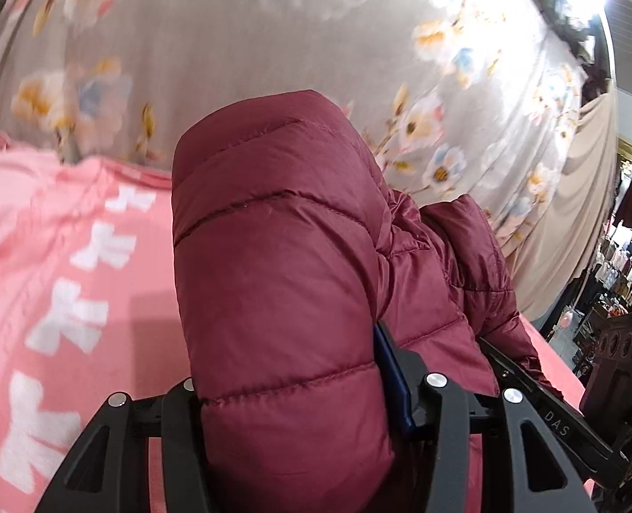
the spot at (x=109, y=260) distance to camera: 30.1 centimeters
maroon quilted puffer jacket position in the image: (x=278, y=281)
estimated depth of the spot at (x=87, y=264): 27.3 centimeters
